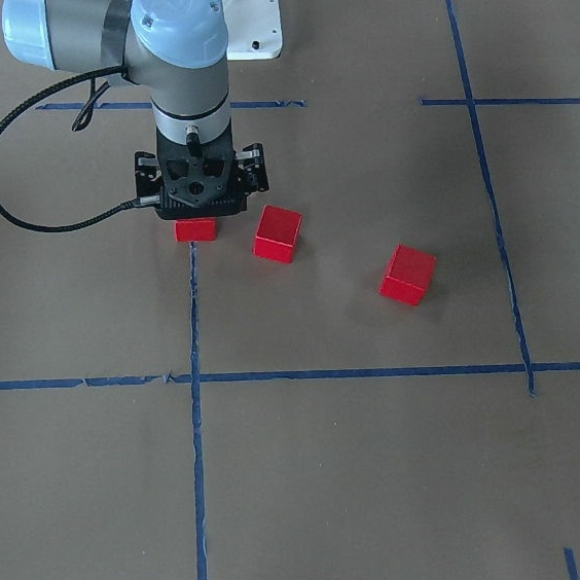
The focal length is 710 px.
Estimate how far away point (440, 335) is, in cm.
87.3
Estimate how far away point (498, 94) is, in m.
1.025
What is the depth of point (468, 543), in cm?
77.1
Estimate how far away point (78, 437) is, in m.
0.804
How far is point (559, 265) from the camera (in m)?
0.920
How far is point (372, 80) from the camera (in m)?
1.023
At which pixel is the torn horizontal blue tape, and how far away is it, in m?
(5, 385), 0.821 m
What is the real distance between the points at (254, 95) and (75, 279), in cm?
37.0
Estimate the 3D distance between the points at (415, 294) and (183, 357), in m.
0.290
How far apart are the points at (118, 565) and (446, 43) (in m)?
0.853
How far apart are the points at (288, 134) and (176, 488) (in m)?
0.498
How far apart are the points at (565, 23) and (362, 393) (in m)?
0.680
